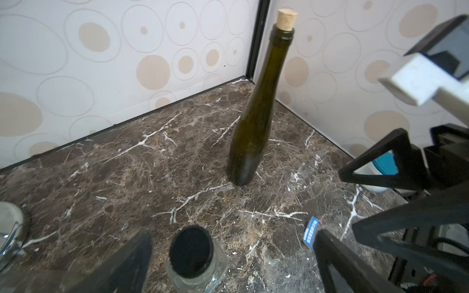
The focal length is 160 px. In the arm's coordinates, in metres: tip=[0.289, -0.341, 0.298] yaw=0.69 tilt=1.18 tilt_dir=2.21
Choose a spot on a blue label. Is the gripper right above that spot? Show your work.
Blue label: at (308, 235)
Spot straight below the gripper: (215, 278)
Offset right in the picture: about 0.208 m
Offset up in the picture: about 0.075 m
Picture right, in the arm's axes = (cos(yaw), sin(yaw)) = (cos(0.69), sin(0.69)) = (0.771, 0.637)
Picture up, in the arm's axes = (-sin(yaw), cos(yaw)) = (-0.637, 0.771)
Move = offset right * picture right + offset up * picture up = 0.208 * (0.771, 0.637) + 0.075 * (-0.637, 0.771) = (0.113, 0.190) m
Target = tip + move = (0.289, -0.341) + (0.113, 0.190) = (0.402, -0.151) m
Length of the move = sqrt(0.113^2 + 0.190^2) = 0.221 m
Lined up (within 0.02 m)? 0.221 >= 0.02, so no
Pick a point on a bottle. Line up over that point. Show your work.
Bottle: at (250, 141)
Spot straight below the gripper: (215, 278)
Offset right in the picture: about 0.046 m
Offset up in the picture: about 0.183 m
Picture right, in the arm's axes = (cos(yaw), sin(yaw)) = (cos(0.69), sin(0.69)) = (0.771, 0.637)
Picture up, in the arm's axes = (-sin(yaw), cos(yaw)) = (-0.637, 0.771)
Move = offset right * picture right + offset up * picture up = 0.046 * (0.771, 0.637) + 0.183 * (-0.637, 0.771) = (-0.081, 0.170) m
Target = tip + move = (0.289, -0.341) + (-0.081, 0.170) = (0.208, -0.171) m
Length of the move = sqrt((-0.081)^2 + 0.170^2) = 0.188 m
Lined up to begin with (within 0.02 m)? 0.188 >= 0.02, so no
